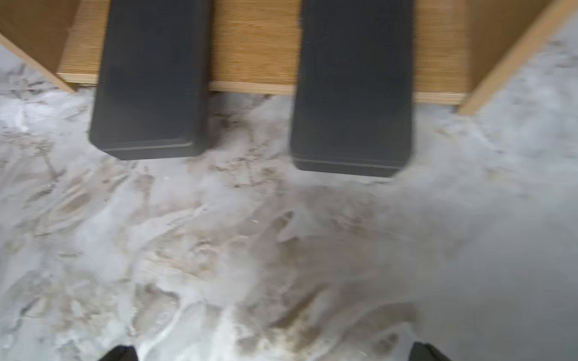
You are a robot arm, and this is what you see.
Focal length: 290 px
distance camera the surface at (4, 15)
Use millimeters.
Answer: 184 mm
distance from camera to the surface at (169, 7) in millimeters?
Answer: 200 mm
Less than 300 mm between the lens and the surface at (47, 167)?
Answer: Yep
